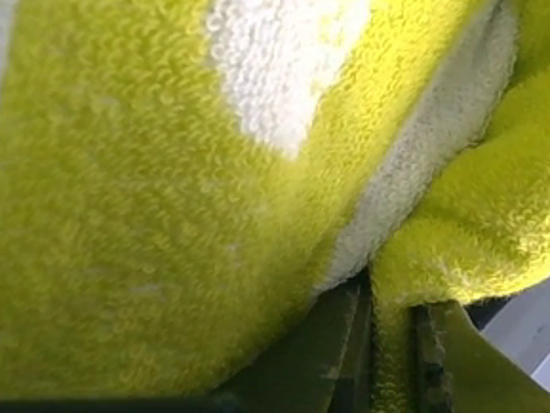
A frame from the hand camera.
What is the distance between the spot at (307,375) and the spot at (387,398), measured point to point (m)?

0.046 m

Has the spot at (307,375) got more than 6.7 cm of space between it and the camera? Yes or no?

yes

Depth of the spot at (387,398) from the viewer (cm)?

12.9 cm

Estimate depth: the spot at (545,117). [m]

0.116 m

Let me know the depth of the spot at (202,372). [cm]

10.5 cm

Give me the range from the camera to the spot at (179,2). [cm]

7.0 cm

